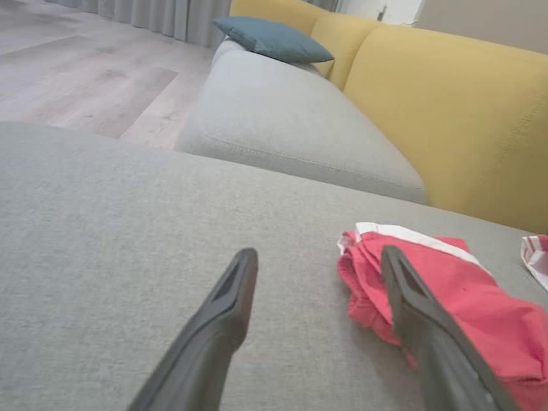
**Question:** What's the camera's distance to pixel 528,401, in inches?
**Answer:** ~6.2 inches.

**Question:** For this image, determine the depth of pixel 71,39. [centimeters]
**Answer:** ~222.2 centimeters.

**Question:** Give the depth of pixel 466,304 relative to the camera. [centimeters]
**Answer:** ~20.6 centimeters.

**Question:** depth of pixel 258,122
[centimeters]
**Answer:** ~66.9 centimeters.

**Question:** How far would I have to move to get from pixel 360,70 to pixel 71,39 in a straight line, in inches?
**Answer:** ~75.4 inches.

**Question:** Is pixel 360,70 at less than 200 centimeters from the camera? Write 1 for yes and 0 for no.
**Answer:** 1

